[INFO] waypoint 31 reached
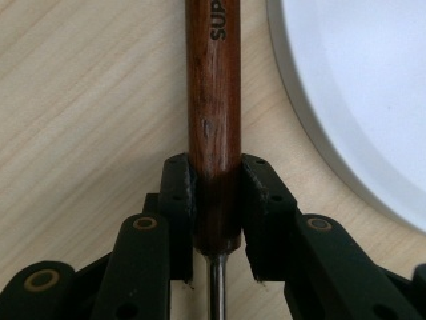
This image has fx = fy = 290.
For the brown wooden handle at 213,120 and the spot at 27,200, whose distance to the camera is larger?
The spot at 27,200.

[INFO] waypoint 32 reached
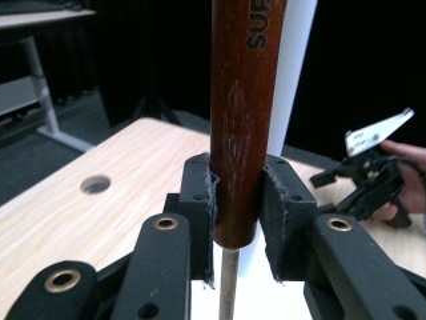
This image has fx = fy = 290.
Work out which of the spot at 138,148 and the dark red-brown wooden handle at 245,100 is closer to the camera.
The dark red-brown wooden handle at 245,100.

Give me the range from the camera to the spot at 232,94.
~7.7 cm.

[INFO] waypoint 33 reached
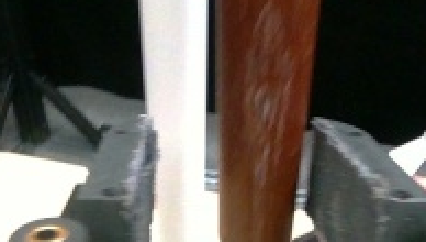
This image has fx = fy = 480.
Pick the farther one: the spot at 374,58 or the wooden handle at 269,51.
The spot at 374,58.

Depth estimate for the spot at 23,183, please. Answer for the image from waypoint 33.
~57.8 cm.

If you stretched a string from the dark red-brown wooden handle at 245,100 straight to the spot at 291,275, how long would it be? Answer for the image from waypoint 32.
~5.0 cm.

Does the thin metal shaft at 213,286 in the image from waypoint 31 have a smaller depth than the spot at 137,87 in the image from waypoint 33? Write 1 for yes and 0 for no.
1

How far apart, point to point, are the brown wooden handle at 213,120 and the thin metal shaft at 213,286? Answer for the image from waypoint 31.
~4.9 cm.

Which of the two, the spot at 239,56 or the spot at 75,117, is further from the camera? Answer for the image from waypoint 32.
The spot at 75,117.

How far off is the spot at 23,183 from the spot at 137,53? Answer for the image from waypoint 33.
~96.7 cm.

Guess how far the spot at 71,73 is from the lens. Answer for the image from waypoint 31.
~10.1 cm.

